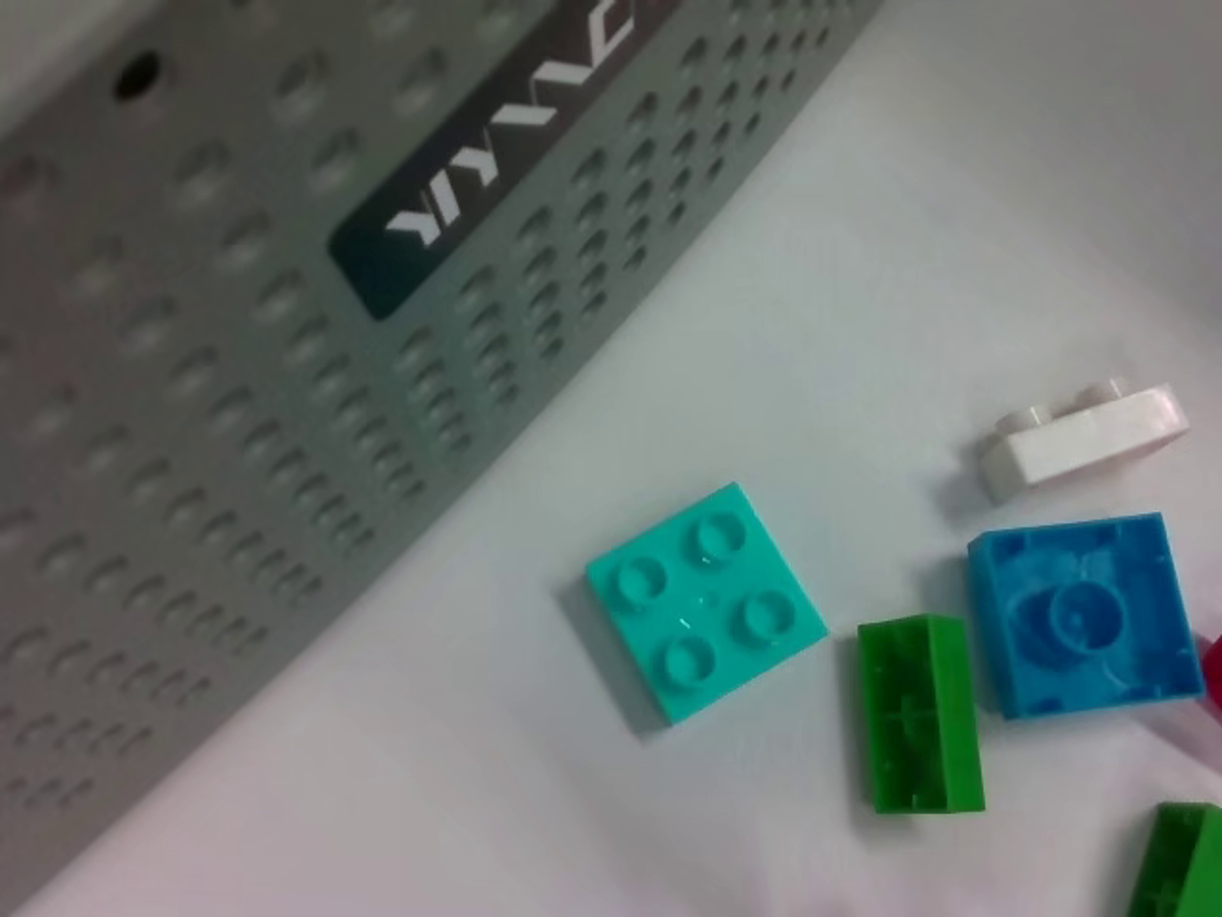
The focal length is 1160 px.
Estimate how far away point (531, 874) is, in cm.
19.6
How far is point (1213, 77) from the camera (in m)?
0.24
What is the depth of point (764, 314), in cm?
22.3
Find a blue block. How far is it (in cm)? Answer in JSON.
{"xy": [1079, 606], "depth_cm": 20.2}
